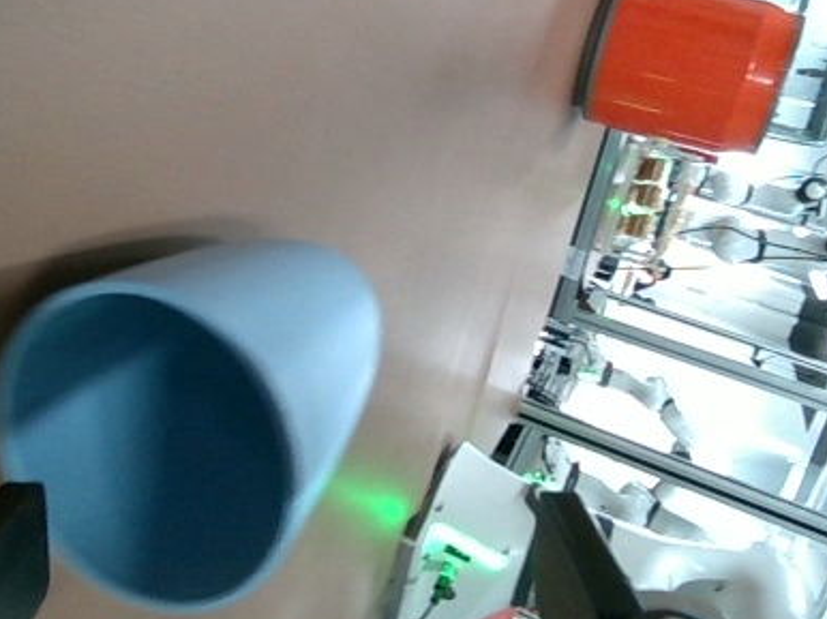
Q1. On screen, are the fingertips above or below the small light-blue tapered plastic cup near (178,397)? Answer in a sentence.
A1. The fingertips appear below the small light-blue tapered plastic cup near (178,397) in the photo.

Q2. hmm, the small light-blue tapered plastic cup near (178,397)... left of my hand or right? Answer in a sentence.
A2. To center on the small light-blue tapered plastic cup near (178,397), the arm must translate left.

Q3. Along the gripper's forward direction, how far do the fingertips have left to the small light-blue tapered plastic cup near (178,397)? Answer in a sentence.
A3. Along the gripper's pointing direction, the small light-blue tapered plastic cup near (178,397) lies ahead of the fingertips by 3 inches.

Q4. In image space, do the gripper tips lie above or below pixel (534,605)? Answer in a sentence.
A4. The gripper tips appear above pixel (534,605) in the image.

